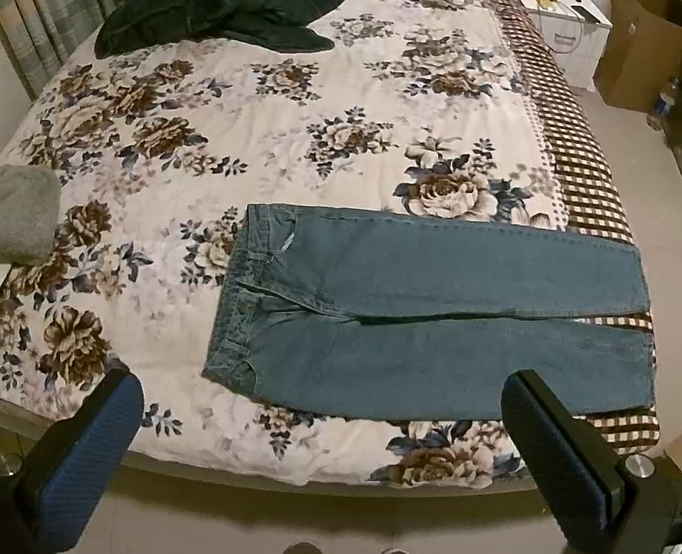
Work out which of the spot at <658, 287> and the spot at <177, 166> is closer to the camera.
spot at <177, 166>
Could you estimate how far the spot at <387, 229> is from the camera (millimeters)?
859
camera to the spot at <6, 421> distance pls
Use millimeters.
752
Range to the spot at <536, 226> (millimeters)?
851
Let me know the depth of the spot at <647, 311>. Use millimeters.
753
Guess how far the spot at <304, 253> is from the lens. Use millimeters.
835
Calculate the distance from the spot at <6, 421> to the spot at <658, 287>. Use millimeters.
2054
